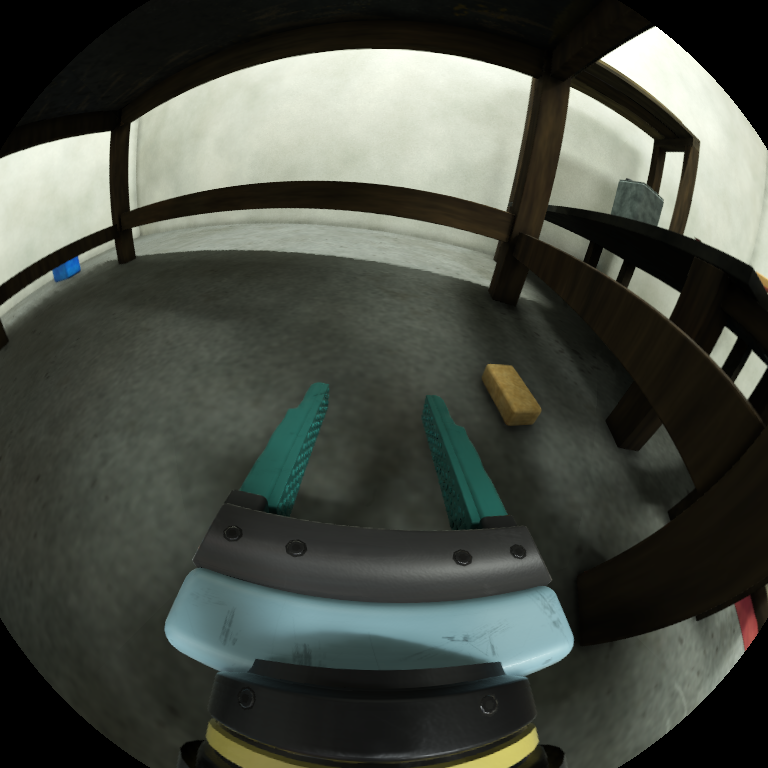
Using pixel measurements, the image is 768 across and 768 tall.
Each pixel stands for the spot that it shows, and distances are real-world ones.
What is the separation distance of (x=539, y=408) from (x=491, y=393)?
5.1cm

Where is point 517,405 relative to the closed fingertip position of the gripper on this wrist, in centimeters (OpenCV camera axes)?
(12.2, 0.8, 5.0)

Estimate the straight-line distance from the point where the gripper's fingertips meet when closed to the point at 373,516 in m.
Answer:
0.07

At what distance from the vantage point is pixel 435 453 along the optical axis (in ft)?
0.41

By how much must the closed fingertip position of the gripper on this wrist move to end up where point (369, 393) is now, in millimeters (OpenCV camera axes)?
(-8, -2, 70)

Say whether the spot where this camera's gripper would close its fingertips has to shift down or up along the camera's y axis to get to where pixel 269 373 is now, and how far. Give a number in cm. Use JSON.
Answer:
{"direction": "up", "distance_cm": 2.1}

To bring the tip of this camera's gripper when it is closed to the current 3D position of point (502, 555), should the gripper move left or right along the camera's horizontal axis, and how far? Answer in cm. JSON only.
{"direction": "right", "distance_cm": 3.3}

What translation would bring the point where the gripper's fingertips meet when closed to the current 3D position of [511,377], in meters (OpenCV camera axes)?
(0.132, -0.017, 0.082)

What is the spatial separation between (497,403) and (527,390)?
0.111ft

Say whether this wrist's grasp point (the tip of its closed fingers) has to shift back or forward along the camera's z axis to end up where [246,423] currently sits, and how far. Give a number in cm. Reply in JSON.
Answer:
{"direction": "forward", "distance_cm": 2.4}

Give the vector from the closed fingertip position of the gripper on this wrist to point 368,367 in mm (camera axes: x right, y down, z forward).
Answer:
(-11, -27, 99)

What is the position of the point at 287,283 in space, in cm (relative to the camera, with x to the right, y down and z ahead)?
(-16.5, -17.1, 42.1)

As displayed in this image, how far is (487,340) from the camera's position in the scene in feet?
1.15

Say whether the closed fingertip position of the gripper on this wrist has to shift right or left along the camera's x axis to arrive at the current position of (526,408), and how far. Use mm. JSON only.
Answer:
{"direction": "right", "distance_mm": 131}

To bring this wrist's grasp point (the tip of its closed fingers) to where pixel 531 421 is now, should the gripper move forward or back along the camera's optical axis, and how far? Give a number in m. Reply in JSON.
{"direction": "forward", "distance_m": 0.058}

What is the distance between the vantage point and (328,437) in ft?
0.64

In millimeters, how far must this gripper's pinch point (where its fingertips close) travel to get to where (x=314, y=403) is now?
45

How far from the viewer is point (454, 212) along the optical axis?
416mm

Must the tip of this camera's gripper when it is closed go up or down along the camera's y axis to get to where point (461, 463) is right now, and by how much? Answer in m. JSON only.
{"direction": "down", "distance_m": 0.021}

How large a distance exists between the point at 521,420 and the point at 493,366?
65 mm
